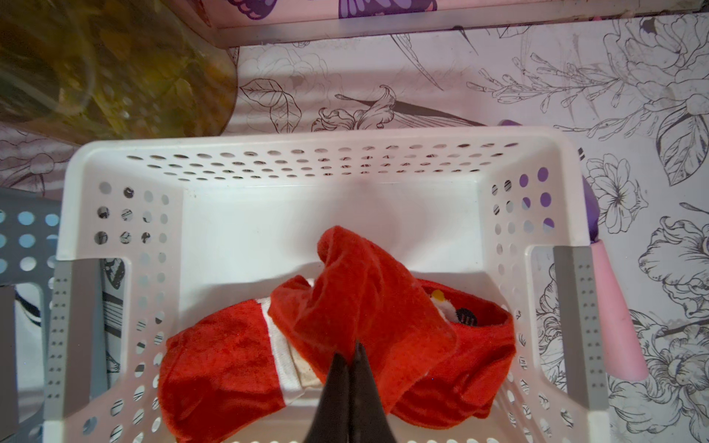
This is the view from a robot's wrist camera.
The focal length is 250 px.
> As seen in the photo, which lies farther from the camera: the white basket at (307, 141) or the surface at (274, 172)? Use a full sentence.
Between the white basket at (307, 141) and the surface at (274, 172), the greater distance from the camera belongs to the surface at (274, 172).
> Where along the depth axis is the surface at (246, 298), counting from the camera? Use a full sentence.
The surface at (246, 298) appears at a camera distance of 215 mm.
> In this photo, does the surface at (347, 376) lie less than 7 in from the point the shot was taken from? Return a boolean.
true
